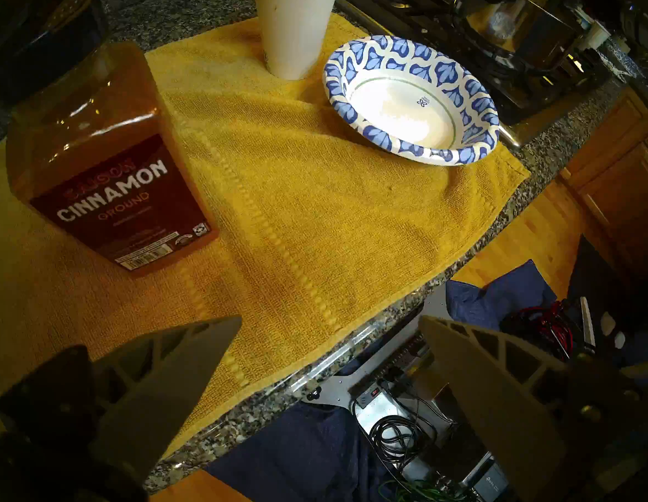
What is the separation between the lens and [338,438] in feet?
2.870

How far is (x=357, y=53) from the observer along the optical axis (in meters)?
0.260

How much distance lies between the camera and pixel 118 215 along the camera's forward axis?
0.122 m

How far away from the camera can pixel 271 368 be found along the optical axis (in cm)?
17.8

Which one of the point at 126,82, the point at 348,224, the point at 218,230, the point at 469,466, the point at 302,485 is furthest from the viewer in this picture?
the point at 302,485

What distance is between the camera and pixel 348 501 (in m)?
0.803

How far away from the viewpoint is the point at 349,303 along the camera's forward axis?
0.201 meters

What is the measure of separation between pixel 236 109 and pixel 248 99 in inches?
0.58

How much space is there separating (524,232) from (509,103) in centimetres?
134.4

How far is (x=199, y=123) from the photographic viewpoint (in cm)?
23.5

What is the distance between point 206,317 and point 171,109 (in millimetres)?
203

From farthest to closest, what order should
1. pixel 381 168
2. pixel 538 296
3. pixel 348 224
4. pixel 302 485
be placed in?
pixel 538 296, pixel 302 485, pixel 381 168, pixel 348 224

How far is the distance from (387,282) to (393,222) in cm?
5.4

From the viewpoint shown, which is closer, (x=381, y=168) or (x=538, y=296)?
(x=381, y=168)

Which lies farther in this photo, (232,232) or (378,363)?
(378,363)

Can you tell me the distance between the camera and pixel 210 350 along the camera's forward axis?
86mm

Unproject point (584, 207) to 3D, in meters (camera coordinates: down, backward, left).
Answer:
(-0.282, -1.449, -1.692)

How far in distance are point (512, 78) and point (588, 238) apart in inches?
70.27

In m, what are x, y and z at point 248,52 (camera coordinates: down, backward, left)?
(-0.238, -0.292, 0.091)

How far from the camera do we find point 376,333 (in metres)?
0.207

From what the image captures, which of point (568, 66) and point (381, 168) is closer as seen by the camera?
point (381, 168)

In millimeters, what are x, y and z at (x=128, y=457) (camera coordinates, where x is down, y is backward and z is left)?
(46, -48, 44)

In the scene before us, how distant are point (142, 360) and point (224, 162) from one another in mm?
199
